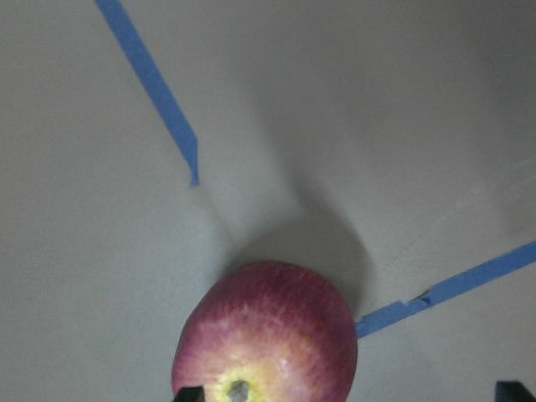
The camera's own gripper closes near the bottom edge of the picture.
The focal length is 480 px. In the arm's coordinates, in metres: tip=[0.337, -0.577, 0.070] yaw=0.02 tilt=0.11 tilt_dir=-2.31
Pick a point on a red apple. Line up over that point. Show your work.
Red apple: at (267, 343)
Where the gripper would land: (347, 365)
Gap right in the image ≈ -0.028 m
Gap up in the image ≈ 0.013 m
Image right, in the arm's axes = (cos(yaw), sin(yaw)) = (cos(0.02), sin(0.02)) = (1.000, 0.020)
Image up, in the arm's axes = (-sin(yaw), cos(yaw)) = (-0.020, 1.000)
Move = gap right · image right + gap up · image up = -0.028 · (1.000, 0.020) + 0.013 · (-0.020, 1.000) = (-0.028, 0.012) m
New position = tip + move = (0.337, -0.577) + (-0.028, 0.012) = (0.309, -0.565) m
Length of the move = √((-0.028)² + 0.012²) = 0.030 m
Already lined up (within 0.02 m)? 0.030 ≥ 0.02, so no
